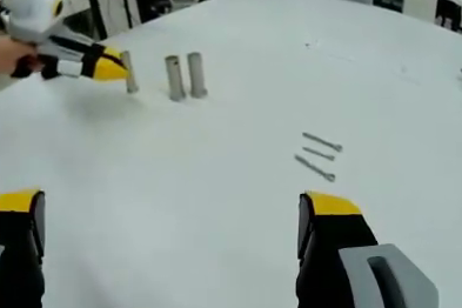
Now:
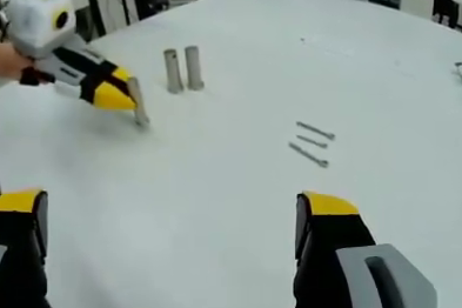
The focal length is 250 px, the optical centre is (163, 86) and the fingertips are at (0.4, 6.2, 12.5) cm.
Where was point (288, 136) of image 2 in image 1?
[294, 149]
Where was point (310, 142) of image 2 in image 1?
[317, 154]
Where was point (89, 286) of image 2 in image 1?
[87, 285]
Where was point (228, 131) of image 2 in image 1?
[232, 140]
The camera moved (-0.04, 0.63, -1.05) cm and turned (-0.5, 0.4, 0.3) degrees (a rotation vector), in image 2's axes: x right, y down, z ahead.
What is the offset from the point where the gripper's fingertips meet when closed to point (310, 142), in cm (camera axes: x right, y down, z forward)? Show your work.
Match in image 1: (317, 154)
Lens distortion: too large to triangulate
Estimated depth ≈ 24.1 cm
Right of the camera ≈ 16.5 cm
Down from the camera ≈ 6.3 cm
From the fingertips = (right, down, depth) − fingertips = (16.5, 6.3, 24.1) − (0.4, 6.2, 12.5) = (16.1, 0.1, 11.6) cm
Is that point where the fingertips would close? no
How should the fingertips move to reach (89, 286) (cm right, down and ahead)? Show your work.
Match in image 1: (87, 285)
Lens distortion: too large to triangulate
Estimated depth ≈ 14.6 cm
Right of the camera ≈ -5.9 cm
Down from the camera ≈ 16.1 cm
From the fingertips = (right, down, depth) − fingertips = (-5.9, 16.1, 14.6) − (0.4, 6.2, 12.5) = (-6.3, 9.9, 2.1) cm
Is that point where the fingertips would close? no
